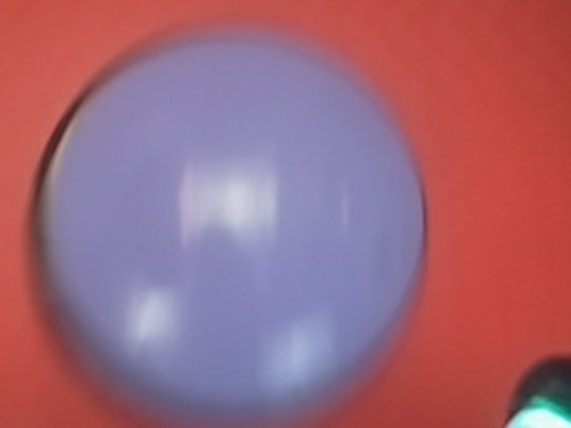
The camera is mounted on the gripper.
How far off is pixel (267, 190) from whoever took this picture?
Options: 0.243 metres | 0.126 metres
0.126 metres
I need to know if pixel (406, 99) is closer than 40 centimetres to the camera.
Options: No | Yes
Yes
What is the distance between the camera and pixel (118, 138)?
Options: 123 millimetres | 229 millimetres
123 millimetres
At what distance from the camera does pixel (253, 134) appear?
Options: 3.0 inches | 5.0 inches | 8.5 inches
5.0 inches
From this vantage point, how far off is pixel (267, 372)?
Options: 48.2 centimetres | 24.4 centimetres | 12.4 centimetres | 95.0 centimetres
12.4 centimetres
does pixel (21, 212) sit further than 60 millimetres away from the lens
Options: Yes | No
Yes
